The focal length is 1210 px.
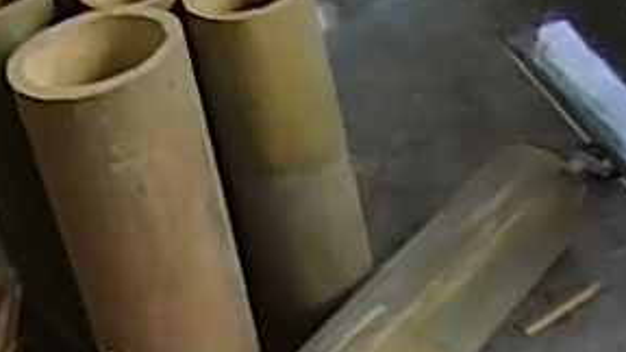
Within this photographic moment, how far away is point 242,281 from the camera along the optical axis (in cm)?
78.4

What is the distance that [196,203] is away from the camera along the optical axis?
27.87 inches

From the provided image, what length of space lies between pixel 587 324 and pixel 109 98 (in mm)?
388

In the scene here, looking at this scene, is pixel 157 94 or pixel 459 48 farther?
pixel 459 48

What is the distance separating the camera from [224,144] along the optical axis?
0.740 m

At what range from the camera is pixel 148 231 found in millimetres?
690

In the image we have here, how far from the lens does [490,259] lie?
0.821 m

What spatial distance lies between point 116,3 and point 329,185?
17.6 centimetres

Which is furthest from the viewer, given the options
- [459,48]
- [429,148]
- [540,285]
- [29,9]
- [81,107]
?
[459,48]

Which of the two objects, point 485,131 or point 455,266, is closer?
point 455,266

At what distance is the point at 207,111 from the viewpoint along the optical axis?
2.382 ft

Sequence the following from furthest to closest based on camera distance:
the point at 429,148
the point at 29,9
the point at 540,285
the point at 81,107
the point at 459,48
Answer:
the point at 459,48 > the point at 429,148 > the point at 540,285 > the point at 29,9 > the point at 81,107

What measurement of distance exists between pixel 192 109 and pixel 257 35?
59mm

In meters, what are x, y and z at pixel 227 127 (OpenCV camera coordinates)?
(-0.052, -0.029, 0.732)

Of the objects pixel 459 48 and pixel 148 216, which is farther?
pixel 459 48

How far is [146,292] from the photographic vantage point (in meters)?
0.711

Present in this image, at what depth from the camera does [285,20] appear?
71.0 centimetres

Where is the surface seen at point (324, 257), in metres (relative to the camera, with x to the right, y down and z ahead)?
(0.008, 0.054, 0.806)

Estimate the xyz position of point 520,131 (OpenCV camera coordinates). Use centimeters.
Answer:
(17.8, -3.8, 104.2)

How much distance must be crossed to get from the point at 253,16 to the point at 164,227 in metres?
0.131

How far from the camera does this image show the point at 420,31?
1246 mm

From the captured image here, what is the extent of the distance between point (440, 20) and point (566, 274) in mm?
433

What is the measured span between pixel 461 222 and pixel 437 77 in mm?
343
